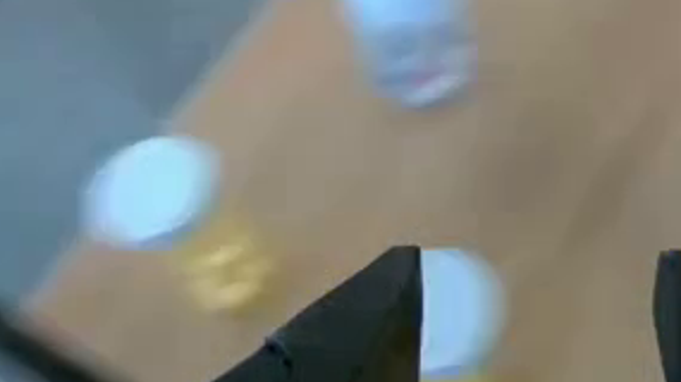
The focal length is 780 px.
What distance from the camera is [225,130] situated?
0.877 feet

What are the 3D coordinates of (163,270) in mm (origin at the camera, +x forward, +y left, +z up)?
(248, 51, -24)

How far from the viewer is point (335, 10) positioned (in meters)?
0.282

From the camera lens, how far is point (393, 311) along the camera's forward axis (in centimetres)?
8.3

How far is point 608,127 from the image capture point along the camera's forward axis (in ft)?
0.777

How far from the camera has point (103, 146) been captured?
149.5 centimetres

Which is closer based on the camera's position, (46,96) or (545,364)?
(545,364)

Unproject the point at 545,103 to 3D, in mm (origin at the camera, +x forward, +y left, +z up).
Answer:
(246, -67, 29)

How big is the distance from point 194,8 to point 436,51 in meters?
1.442

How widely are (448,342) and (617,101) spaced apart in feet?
0.401

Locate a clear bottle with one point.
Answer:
(402,1)

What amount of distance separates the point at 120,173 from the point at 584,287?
0.416 feet

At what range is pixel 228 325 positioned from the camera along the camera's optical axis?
0.237 meters

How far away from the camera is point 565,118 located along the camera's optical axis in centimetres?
24.2

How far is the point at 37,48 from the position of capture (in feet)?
5.378

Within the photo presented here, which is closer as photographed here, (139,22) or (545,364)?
(545,364)

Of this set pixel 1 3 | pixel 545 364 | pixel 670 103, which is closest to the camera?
pixel 545 364

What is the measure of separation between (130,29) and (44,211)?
39.8 cm
